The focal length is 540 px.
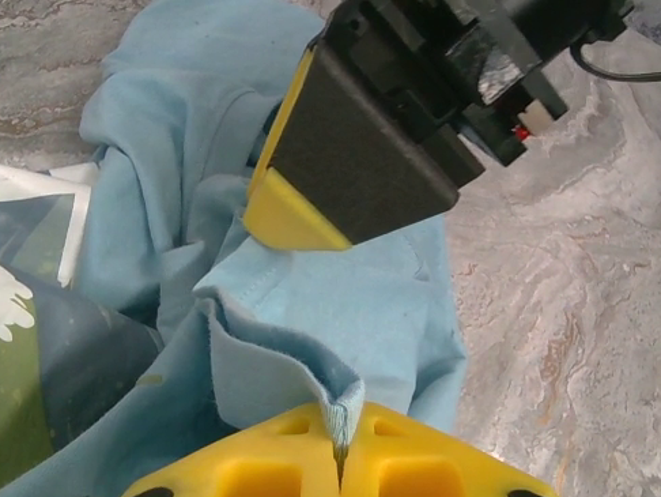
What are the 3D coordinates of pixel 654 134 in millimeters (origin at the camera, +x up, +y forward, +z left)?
(96, 442, -273)

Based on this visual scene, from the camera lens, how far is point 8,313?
0.476 feet

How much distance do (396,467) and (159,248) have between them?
16.7 centimetres

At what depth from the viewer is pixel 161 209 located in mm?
228

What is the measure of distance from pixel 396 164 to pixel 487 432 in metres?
0.17

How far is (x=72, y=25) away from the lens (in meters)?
0.33

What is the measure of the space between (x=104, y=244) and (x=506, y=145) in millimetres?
153

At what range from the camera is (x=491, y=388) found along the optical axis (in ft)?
0.91

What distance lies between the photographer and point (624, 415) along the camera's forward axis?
291mm

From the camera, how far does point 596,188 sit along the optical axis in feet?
1.26

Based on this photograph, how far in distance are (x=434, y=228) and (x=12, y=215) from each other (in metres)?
0.20

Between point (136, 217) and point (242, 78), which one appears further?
point (242, 78)

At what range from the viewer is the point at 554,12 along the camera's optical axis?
5.74 inches

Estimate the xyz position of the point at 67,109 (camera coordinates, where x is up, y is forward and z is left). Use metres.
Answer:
(0.078, 0.295, 0.148)

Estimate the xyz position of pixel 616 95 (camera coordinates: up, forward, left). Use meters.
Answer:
(0.132, 0.456, -0.249)

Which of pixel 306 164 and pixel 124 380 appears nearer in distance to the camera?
pixel 306 164

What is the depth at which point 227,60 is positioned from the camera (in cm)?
30.5

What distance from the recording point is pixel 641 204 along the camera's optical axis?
0.39 metres

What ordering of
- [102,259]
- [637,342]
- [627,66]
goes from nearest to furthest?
[102,259]
[637,342]
[627,66]

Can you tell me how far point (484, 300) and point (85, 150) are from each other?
0.24 m

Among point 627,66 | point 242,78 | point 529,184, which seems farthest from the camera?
point 627,66

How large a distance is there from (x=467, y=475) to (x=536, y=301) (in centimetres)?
26.9

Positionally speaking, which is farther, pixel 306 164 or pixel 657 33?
pixel 657 33
